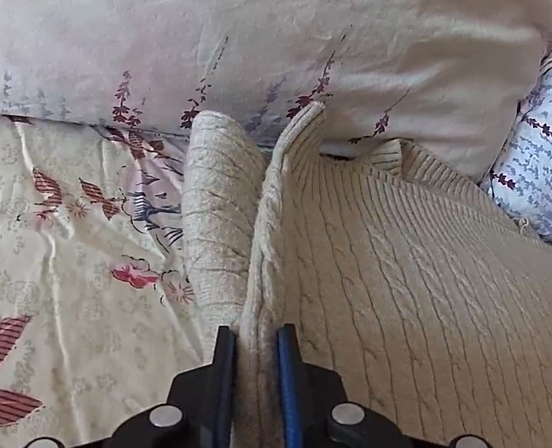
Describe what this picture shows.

A black two-fingered gripper pinches a fold of a beige cable-knit garment lying on a floral bedspread, with patterned pillows behind it.

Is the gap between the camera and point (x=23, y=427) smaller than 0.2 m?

yes

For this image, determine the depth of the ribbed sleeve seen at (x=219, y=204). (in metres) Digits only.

0.168

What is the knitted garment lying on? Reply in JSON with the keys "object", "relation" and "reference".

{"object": "beige knitted garment", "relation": "on", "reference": "floral bedspread"}

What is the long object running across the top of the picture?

a pale patterned pillow

